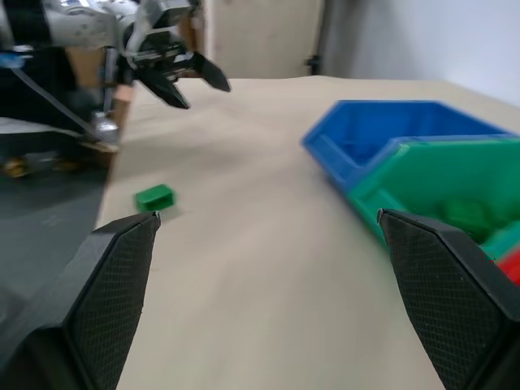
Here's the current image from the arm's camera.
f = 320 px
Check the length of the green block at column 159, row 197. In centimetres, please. 3.3 cm
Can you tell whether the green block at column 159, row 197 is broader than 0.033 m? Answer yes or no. no
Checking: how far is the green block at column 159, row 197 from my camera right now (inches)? 11.1 in
